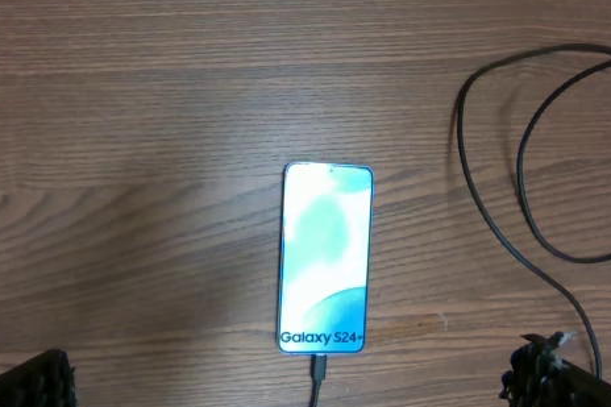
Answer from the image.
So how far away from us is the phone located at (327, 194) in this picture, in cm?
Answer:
35.3 cm.
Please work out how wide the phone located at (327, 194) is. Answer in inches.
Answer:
2.9 in.
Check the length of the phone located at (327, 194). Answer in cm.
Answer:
15.7 cm.
